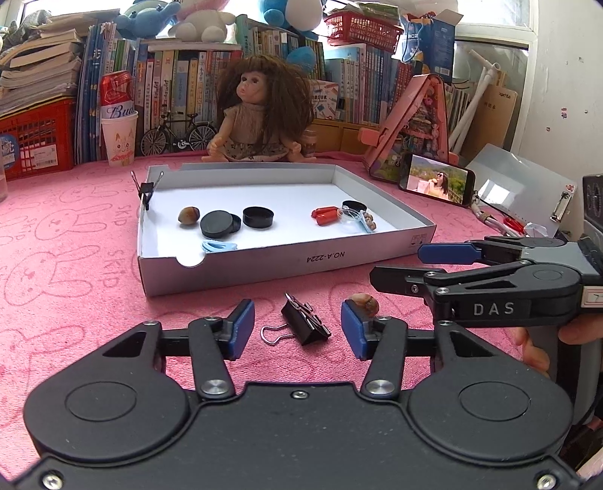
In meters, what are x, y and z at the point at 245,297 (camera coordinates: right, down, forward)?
(-0.041, 0.044, 0.204)

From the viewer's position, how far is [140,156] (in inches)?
19.94

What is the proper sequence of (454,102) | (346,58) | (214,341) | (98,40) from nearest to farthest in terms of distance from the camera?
(214,341), (98,40), (346,58), (454,102)

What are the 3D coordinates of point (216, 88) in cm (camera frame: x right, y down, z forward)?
(-17.2, -31.1, 50.7)

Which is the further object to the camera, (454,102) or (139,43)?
(454,102)

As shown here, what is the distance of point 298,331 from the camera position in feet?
0.57

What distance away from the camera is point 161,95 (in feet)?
1.61

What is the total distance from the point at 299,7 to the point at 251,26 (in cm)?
13.0

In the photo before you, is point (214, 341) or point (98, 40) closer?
point (214, 341)

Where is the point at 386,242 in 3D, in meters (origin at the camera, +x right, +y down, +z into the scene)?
(0.084, 0.004, 0.265)

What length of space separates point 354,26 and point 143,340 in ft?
2.65

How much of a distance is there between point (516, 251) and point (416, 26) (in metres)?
0.85

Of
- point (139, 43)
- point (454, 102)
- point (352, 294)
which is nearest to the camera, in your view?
point (352, 294)

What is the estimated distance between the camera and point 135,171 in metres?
0.43

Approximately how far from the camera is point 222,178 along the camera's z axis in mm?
390

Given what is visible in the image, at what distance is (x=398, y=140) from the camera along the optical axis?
0.52m

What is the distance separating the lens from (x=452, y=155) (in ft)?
1.76

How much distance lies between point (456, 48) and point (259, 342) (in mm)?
1176

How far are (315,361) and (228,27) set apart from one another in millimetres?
702

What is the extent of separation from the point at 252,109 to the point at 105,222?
1.162 ft

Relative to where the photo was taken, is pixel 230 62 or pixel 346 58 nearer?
pixel 230 62

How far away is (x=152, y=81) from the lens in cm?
46.9

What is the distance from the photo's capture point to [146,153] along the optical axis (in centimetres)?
51.0
